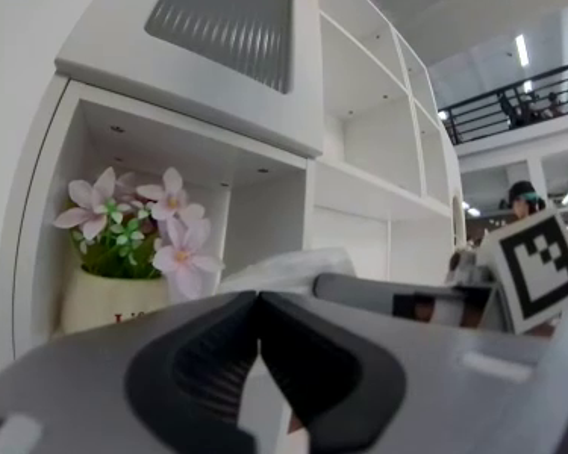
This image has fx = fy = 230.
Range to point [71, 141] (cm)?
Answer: 13.7 centimeters
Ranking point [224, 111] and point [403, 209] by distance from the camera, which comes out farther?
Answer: point [403, 209]
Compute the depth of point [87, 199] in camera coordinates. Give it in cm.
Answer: 16.3 centimeters
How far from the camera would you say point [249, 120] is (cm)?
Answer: 20.8 centimeters
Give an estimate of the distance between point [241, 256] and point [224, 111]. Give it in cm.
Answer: 25.0 centimeters
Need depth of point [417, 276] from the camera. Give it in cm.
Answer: 81.5 centimeters
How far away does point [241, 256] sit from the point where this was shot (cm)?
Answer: 38.2 centimeters
